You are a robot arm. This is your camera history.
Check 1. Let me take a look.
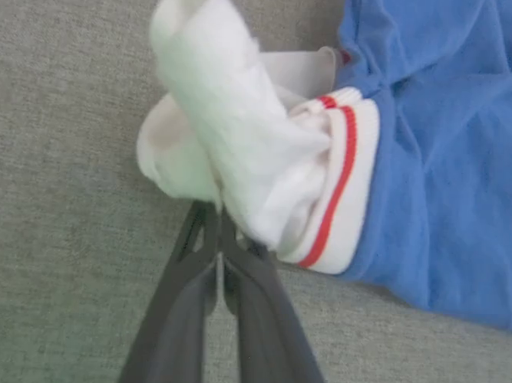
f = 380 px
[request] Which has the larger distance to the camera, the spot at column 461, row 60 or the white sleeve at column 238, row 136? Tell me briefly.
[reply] I'd go with the spot at column 461, row 60.
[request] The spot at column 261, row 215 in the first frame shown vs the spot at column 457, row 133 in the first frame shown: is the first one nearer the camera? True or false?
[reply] true
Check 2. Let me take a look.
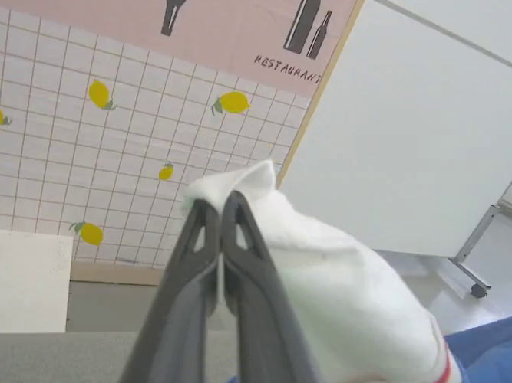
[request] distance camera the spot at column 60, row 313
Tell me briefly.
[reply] It's 66.6cm away.
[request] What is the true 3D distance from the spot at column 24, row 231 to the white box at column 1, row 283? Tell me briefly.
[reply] About 15.8cm, straight-line.
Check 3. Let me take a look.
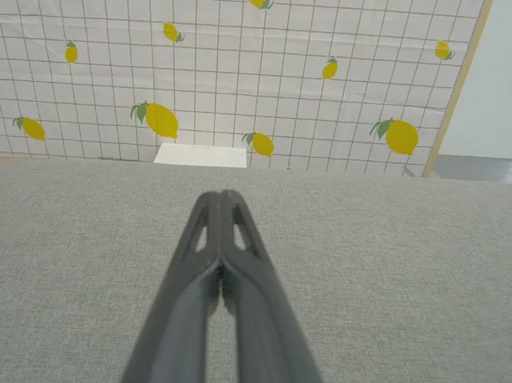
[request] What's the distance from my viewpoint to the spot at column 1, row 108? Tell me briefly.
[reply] Around 86.1cm.
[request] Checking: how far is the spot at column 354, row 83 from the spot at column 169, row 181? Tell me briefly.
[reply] Around 62.5cm, point to point.
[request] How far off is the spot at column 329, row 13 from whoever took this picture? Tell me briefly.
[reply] 79.6cm, roughly.
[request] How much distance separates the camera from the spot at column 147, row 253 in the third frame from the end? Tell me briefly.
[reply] It's about 12.2cm away.
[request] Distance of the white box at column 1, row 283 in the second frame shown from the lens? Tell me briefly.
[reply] It's about 66.8cm away.
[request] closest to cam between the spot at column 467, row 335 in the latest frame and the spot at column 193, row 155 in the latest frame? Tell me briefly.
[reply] The spot at column 467, row 335 in the latest frame is in front.
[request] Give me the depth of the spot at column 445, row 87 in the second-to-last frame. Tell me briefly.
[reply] About 130.1cm from the camera.
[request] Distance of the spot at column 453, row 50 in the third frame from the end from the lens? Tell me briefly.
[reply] The depth is 16.2cm.
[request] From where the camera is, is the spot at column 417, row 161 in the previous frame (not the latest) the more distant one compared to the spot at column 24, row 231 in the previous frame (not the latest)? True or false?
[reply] true
